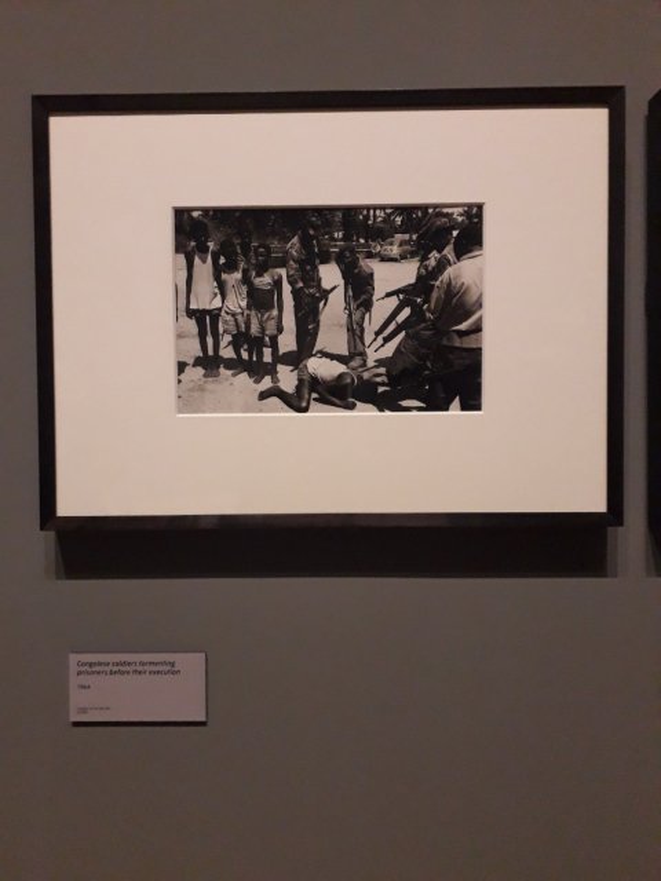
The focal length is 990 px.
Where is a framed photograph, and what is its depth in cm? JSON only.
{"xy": [331, 310], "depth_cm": 105.9}
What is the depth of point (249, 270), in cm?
105.7
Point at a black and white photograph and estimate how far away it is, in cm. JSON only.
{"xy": [328, 307], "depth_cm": 105.9}
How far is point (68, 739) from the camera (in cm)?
109.7
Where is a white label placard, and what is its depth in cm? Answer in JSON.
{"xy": [138, 687], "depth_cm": 109.3}
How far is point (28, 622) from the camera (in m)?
1.095
